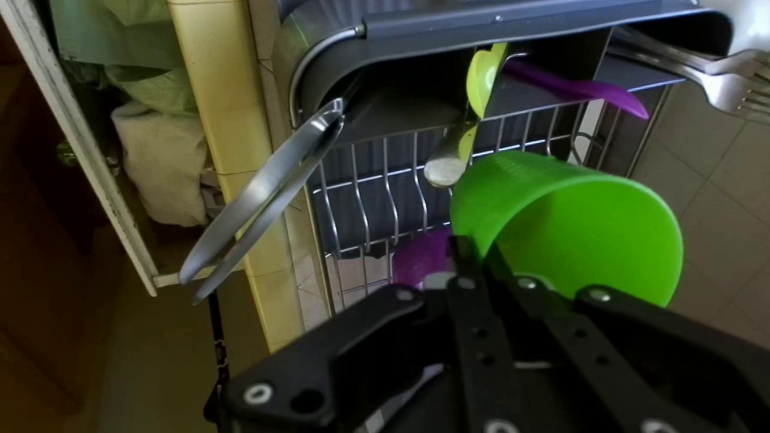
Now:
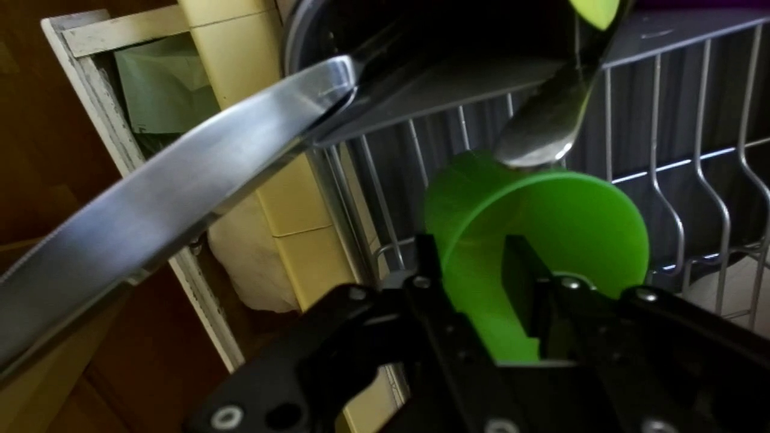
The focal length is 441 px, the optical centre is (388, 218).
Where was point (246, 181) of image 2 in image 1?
[287, 178]
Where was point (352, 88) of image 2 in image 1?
[341, 115]
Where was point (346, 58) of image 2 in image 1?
[341, 98]
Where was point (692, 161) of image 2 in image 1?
[519, 145]
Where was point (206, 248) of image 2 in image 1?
[122, 168]
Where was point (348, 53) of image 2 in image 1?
[342, 94]
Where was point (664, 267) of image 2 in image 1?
hidden
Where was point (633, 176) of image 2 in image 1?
[485, 152]
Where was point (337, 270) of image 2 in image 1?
hidden
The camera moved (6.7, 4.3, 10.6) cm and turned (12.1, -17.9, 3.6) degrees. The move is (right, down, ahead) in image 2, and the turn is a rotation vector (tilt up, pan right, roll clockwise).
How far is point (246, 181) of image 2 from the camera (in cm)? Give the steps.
Match in image 1: (287, 178)
Lens distortion: small
Without the rotation = (287, 178) rotated by (-12.1, 17.9, -3.6) degrees = (428, 274)
Disparity in x = 428 - 246 = 182 px
Pixels from centre = 428 - 388 = 40 px
Depth = (focal length * move right - pixels from centre * move ahead) / disparity = (441 * 6.7 - 40 * 10.6) / 182 = (2954.7 - 424) / 182 = 2530.7 / 182 = 13.9 cm
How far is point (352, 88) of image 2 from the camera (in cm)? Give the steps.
Match in image 1: (341, 115)
Lens distortion: small
Without the rotation = (341, 115) rotated by (-12.1, 17.9, -3.6) degrees = (477, 209)
Disparity in x = 477 - 352 = 125 px
Pixels from centre = 477 - 388 = 89 px
Depth = (focal length * move right - pixels from centre * move ahead) / disparity = (441 * 6.7 - 89 * 10.6) / 125 = (2954.7 - 943.4) / 125 = 2011.3 / 125 = 16.1 cm
